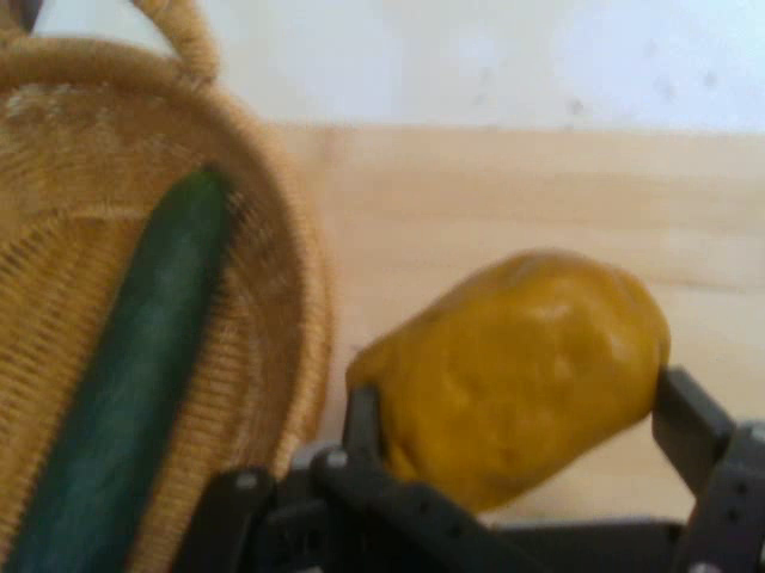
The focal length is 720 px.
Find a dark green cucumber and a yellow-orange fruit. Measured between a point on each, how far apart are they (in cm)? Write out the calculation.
Dark green cucumber: pixel (133, 382), depth: about 26.1 cm
Yellow-orange fruit: pixel (514, 371), depth: about 15.9 cm
Difference in the image plane: about 12.0 cm
Depth difference = 26.1 - 15.9 = 10.2 cm
Straight-line distance = sqrt(difference in the image plane^2 + depth difference^2) = sqrt(12.0^2 + 10.2^2) = 15.7 cm
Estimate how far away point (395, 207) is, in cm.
32.1
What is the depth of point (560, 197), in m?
0.312
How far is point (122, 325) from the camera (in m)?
0.273
